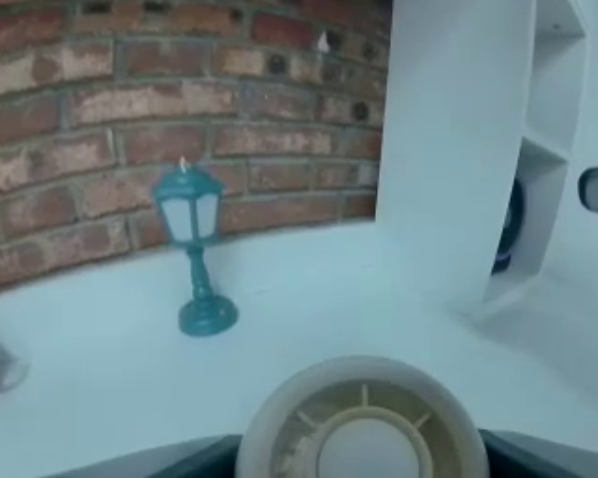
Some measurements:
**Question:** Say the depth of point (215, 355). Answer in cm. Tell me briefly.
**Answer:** The camera sees point (215, 355) at a depth of 30.4cm.

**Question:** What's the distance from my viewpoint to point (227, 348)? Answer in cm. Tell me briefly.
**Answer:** The distance between the lens and point (227, 348) is 31.5cm.

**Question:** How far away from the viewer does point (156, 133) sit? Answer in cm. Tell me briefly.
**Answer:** Relative to the camera, point (156, 133) sits at a depth of 40.5cm.

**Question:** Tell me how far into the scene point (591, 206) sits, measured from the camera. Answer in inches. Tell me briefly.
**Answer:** Along the camera's viewing axis, point (591, 206) is 4.3in out.

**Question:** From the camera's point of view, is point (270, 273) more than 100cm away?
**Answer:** No

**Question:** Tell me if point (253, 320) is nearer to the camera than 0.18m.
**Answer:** No

